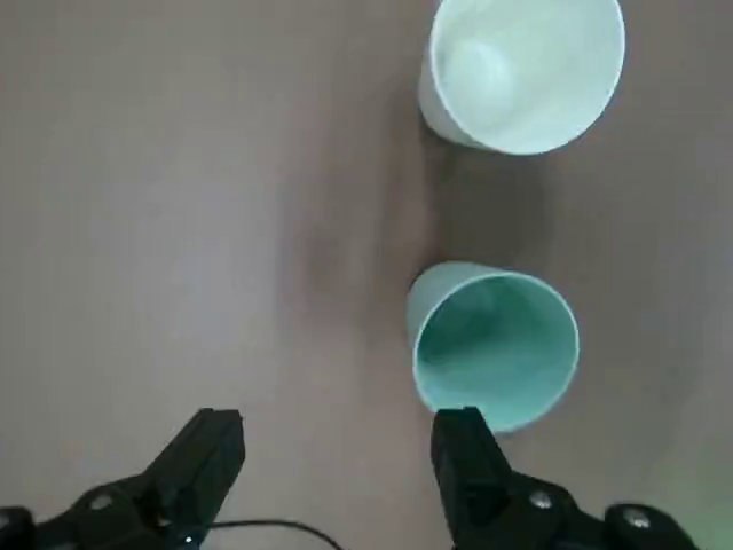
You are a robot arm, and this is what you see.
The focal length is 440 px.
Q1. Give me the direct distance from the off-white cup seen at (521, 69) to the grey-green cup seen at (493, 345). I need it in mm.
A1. 153

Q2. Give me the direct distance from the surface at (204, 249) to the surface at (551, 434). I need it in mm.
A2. 256

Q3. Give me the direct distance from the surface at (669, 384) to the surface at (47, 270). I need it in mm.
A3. 400

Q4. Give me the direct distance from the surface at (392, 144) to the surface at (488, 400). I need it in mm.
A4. 148

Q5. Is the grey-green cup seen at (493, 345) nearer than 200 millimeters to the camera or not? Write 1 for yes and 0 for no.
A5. 0

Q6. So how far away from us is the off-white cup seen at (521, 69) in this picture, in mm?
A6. 236

